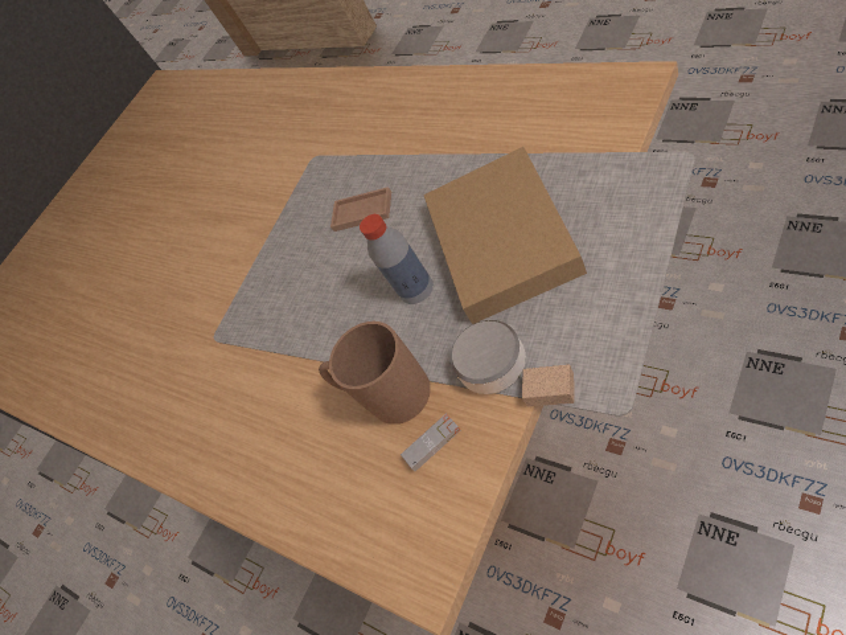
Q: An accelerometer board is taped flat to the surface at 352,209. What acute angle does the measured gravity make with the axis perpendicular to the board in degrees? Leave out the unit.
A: 1
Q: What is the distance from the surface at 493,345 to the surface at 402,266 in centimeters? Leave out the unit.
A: 15.9
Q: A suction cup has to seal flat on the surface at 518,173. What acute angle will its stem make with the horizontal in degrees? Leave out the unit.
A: 90
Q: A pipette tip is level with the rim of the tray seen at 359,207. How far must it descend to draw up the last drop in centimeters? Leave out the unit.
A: 0.8
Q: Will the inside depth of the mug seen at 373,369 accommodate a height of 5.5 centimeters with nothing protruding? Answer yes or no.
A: yes
